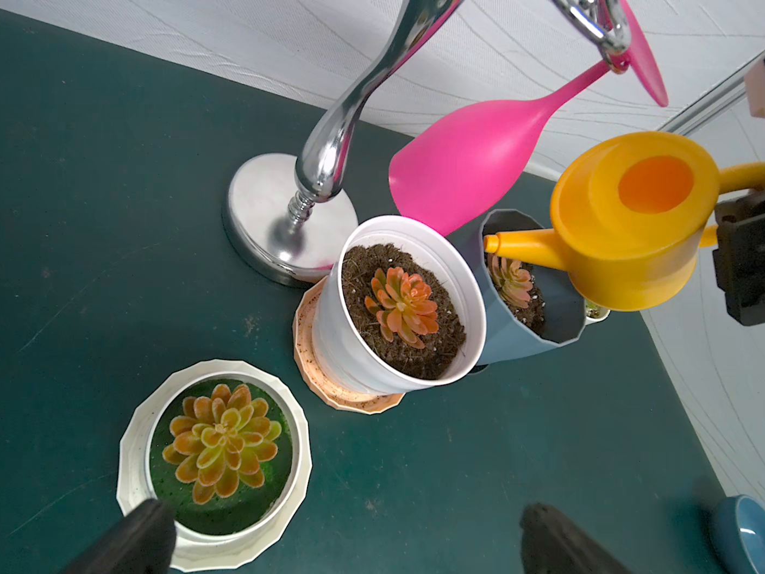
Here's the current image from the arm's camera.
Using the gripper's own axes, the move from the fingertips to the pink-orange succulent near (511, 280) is 16 cm right, 4 cm down and 26 cm forward.
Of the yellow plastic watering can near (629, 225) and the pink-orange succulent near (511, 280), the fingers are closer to the yellow plastic watering can.
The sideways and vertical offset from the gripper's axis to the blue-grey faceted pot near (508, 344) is 14 cm right and 8 cm down.
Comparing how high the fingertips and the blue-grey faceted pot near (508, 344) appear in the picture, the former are lower.
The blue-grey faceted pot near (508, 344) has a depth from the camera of 33 cm.
